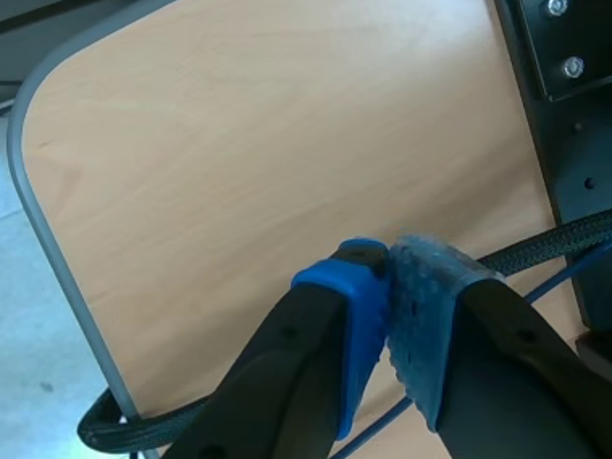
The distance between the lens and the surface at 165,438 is 299 mm.
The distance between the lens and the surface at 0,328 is 976 mm.
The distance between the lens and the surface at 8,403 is 996 mm.
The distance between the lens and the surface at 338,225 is 311 mm.
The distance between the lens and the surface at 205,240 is 304 mm.
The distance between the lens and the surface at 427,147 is 311 mm.
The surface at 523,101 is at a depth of 312 mm.
